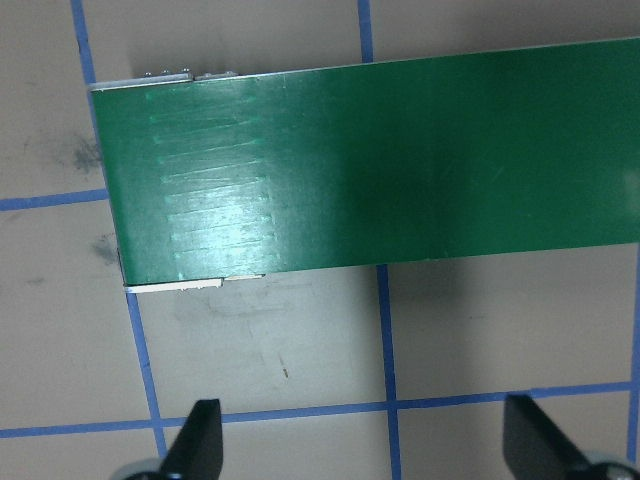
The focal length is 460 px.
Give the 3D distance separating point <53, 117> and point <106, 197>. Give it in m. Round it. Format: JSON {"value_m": 0.08}
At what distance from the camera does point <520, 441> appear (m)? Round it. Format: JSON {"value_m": 0.13}
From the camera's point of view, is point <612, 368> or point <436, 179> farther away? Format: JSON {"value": "point <612, 368>"}
